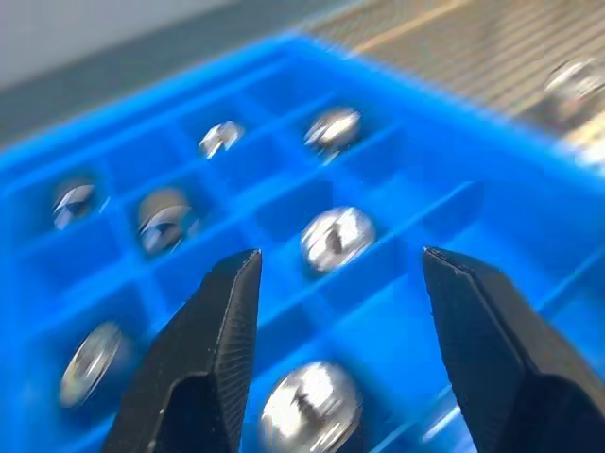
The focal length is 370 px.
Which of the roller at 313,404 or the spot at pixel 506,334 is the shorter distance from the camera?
the spot at pixel 506,334

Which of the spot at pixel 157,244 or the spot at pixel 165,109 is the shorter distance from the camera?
the spot at pixel 157,244

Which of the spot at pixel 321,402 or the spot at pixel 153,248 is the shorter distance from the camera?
the spot at pixel 321,402

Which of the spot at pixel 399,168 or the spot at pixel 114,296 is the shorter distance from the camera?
the spot at pixel 114,296

